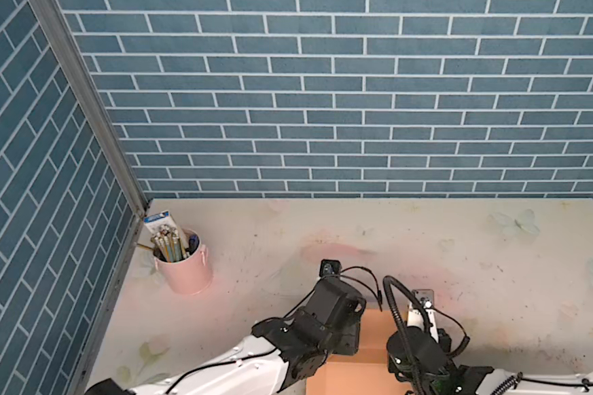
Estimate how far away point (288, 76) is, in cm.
100.5
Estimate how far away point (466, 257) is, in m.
1.127
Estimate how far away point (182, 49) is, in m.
0.958
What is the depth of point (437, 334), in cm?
80.1
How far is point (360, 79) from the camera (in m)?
1.008
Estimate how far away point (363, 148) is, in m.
1.146
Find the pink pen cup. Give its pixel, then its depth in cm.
(193, 274), 104.2 cm
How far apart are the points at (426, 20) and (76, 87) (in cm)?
69.6
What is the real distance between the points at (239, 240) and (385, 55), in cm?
52.4
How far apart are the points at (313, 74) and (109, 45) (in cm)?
39.0
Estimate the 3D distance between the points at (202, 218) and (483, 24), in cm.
76.3
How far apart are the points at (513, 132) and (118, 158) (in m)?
0.891
